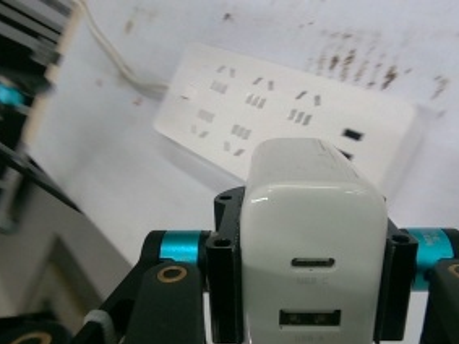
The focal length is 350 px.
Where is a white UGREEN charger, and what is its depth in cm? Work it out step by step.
Position in the image: (313, 211)
Edges: (242, 262), (381, 262)
Size in pixels = 381 - 242 = 139 px
Physical size: about 3.0 cm
Distance = focal length * physical size / size in pixels = 350 * 3.0 / 139 = 7.6 cm
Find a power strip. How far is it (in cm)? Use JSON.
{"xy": [240, 101], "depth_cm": 26.7}
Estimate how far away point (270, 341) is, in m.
0.081
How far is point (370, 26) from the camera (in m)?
0.250
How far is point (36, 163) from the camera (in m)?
0.506
